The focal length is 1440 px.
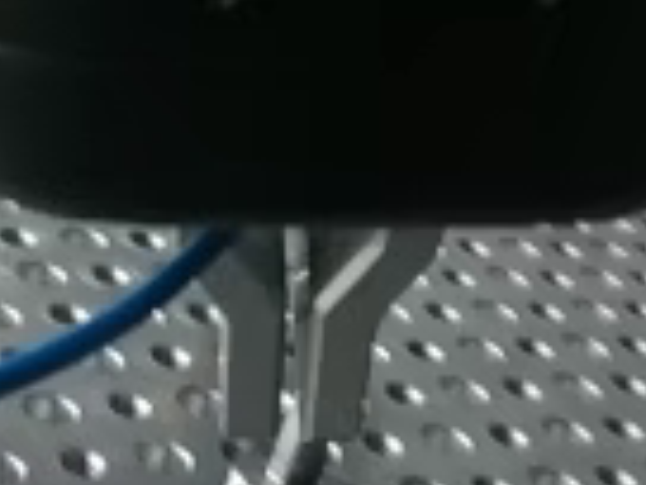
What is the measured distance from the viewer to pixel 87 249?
278mm

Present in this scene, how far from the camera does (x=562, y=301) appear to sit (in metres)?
0.324

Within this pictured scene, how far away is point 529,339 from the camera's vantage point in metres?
0.302

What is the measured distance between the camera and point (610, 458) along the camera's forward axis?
0.266 metres

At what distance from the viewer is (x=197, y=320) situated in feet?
0.876

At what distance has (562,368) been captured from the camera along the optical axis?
0.965ft

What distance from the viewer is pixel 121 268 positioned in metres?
0.274

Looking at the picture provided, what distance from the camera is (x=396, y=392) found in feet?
0.878

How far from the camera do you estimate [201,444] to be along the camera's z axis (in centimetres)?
22.9
